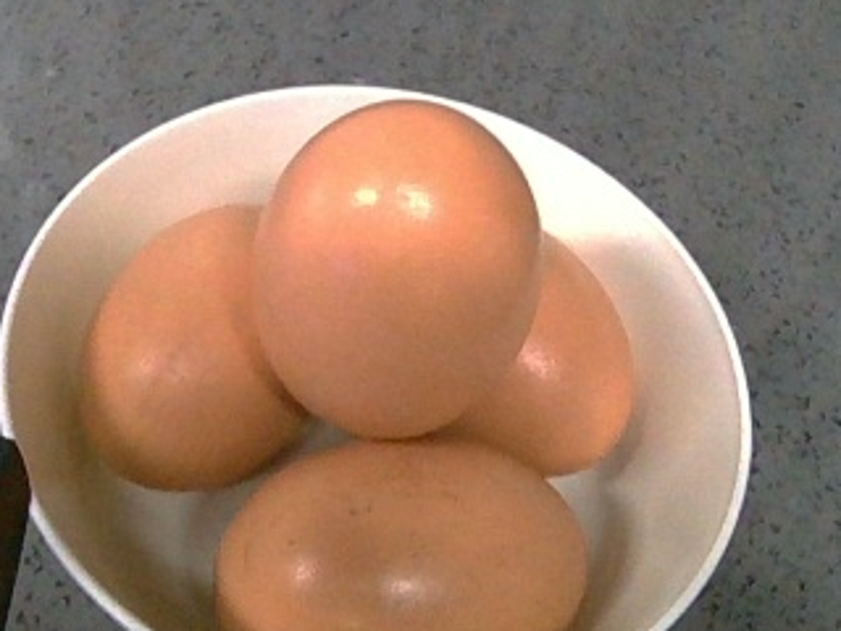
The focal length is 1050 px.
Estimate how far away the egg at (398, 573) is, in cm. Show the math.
Actual size ≈ 5.3 cm
Opposite edges: (216, 573), (584, 573)
Size in the image = 584 - 216 = 368 px
Distance from the camera = focal length * actual size / size in the image = 1050 * 5.3 / 368 = 15.1 cm
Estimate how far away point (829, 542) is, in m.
0.200
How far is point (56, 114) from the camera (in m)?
0.254
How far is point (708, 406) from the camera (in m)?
0.167
